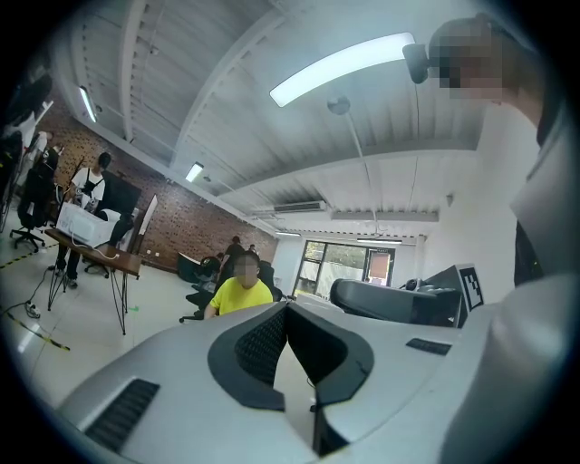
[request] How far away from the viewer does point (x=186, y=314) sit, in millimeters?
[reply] 1647 mm
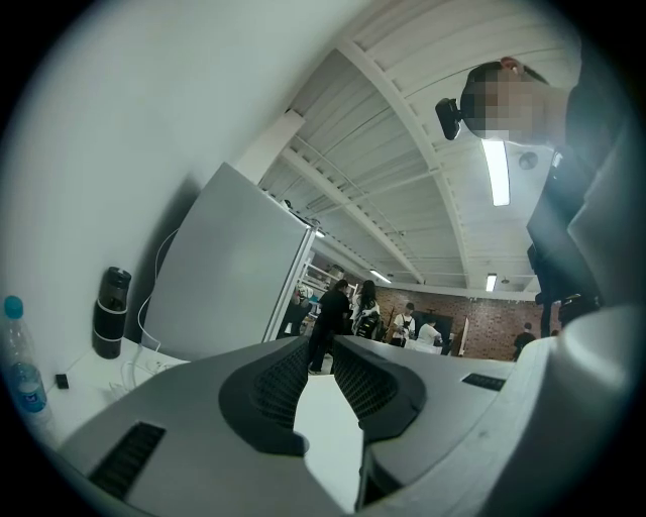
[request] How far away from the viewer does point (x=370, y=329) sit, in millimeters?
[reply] 1892 mm
